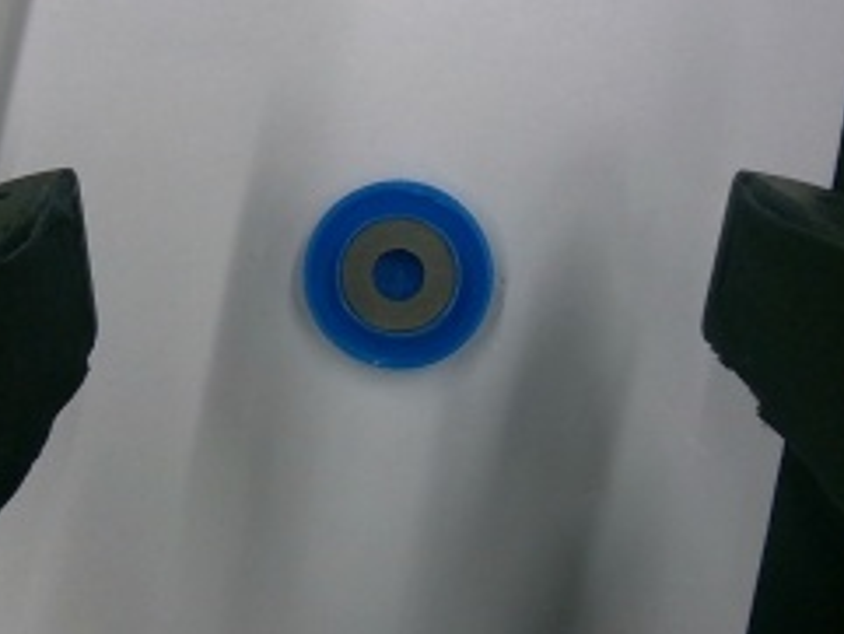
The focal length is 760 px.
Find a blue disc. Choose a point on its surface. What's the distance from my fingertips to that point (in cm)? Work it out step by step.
Where the fingertips would meet: pixel (384, 209), depth ≈ 10.8 cm
Blue disc: pixel (397, 264), depth ≈ 12.2 cm
Forward = object depth - fingertip depth = 12.2 - 10.8 = 1.4 cm
Right of the fingertips ≈ 0.3 cm
Down from the fingertips ≈ 0.8 cm
Distance = sqrt(forward^2 + right^2 + down^2) = sqrt(1.4^2 + 0.3^2 + 0.8^2) = 1.6 cm
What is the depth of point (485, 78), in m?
0.13
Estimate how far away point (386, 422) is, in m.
0.13
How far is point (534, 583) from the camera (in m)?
0.12
